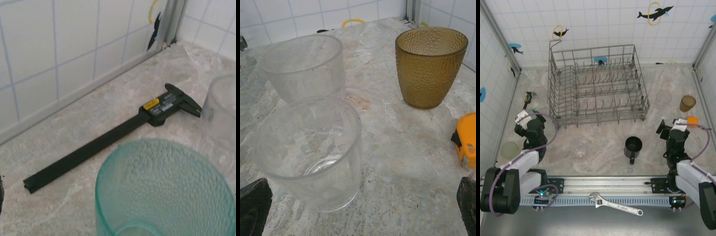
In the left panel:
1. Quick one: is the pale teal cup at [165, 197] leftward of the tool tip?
No
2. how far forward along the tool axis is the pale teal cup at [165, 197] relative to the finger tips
6.3 cm
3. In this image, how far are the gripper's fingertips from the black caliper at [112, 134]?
18.8 cm
